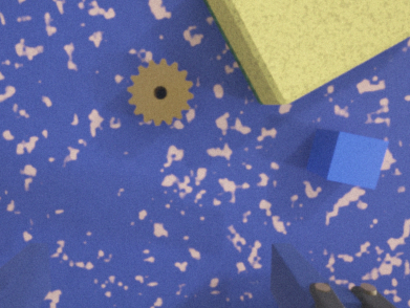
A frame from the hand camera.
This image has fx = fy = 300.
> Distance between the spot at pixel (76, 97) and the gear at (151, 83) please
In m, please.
roughly 0.045 m
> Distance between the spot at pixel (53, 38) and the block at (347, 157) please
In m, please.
roughly 0.153 m
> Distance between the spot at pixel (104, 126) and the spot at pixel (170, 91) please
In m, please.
roughly 0.044 m
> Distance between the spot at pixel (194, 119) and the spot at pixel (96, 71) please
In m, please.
roughly 0.056 m
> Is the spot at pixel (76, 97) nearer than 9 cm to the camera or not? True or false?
false
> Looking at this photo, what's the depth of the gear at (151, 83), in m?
roughly 0.132 m
